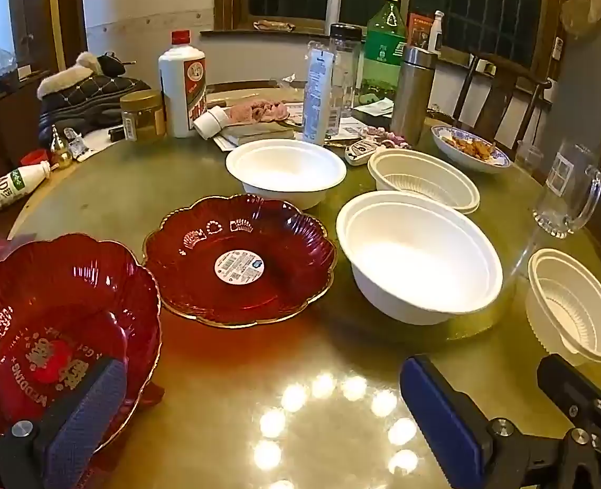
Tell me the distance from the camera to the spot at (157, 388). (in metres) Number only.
0.203
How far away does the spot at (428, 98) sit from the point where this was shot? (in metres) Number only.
0.546
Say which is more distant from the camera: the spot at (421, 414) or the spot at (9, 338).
spot at (9, 338)
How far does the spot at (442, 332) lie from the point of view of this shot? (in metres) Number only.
0.276
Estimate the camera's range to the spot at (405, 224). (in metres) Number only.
0.322
